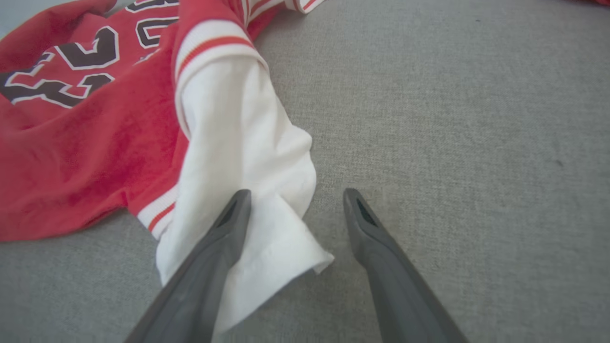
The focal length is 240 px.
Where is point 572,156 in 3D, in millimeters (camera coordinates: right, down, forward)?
(118, -6, 100)

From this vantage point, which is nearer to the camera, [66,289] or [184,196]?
[184,196]

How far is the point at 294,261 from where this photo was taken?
8.3 cm

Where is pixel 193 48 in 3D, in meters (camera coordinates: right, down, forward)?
(-0.045, -0.049, 0.092)

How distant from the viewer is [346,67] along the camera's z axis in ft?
0.47

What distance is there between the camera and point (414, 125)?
0.12m

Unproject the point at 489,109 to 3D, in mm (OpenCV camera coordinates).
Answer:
(92, -31, 116)

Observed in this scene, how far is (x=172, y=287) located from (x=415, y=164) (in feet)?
0.34

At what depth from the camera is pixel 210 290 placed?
0.06 metres

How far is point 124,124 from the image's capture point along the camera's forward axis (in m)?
0.11

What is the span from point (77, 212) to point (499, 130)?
0.707ft

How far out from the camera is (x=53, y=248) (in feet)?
0.38

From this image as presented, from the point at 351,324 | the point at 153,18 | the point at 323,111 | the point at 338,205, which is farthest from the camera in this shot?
the point at 153,18

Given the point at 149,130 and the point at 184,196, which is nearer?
the point at 184,196

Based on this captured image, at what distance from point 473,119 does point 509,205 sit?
0.04m

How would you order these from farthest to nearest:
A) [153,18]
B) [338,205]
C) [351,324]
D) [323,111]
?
[153,18] > [323,111] > [338,205] > [351,324]

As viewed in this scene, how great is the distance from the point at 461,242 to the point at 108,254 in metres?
0.16

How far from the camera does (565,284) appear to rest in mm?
78

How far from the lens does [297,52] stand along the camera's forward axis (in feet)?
0.52

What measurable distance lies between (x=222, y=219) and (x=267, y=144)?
37mm

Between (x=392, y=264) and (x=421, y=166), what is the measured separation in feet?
0.18

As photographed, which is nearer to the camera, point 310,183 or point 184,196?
point 184,196

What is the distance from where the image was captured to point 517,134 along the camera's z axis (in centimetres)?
10.8
